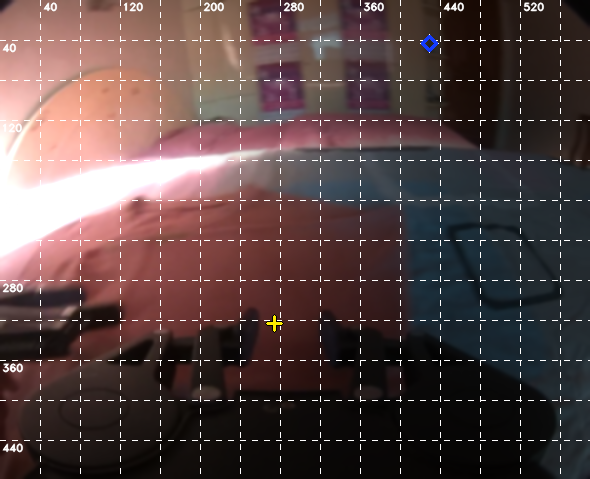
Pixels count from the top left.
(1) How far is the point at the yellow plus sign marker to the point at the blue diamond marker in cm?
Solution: 273.3
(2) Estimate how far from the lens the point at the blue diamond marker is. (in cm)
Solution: 169.9
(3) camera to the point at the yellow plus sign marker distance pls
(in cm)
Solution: 19.8
